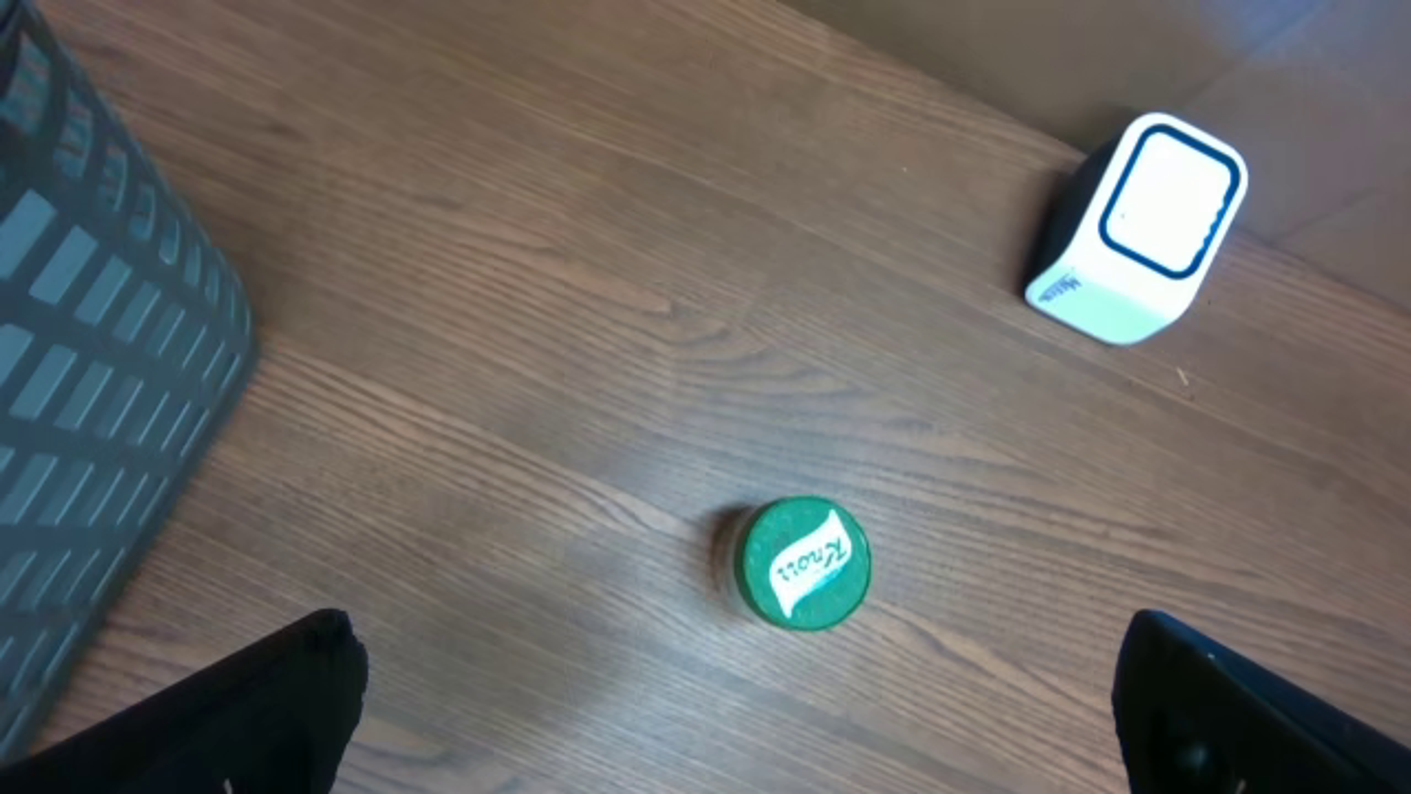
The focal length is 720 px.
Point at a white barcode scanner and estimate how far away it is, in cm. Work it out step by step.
Pixel: (1154, 197)
Edge pixels: (1065, 193), (1209, 265)
Span in the image = sqrt((1209 - 1065)^2 + (265 - 193)^2) = 161 px
Actual span: about 10.0 cm
Depth = focal length * actual span / span in the image = 720 * 10.0 / 161 = 44.7 cm
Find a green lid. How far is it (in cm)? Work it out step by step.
Pixel: (801, 554)
Edge pixels: (735, 563), (869, 563)
Span in the image = 869 - 735 = 134 px
Actual span: about 6.7 cm
Depth = focal length * actual span / span in the image = 720 * 6.7 / 134 = 36.0 cm
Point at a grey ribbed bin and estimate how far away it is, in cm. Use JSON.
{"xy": [124, 307], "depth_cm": 25.8}
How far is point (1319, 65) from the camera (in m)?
0.42
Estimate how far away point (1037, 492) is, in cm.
47.3
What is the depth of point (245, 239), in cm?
41.8
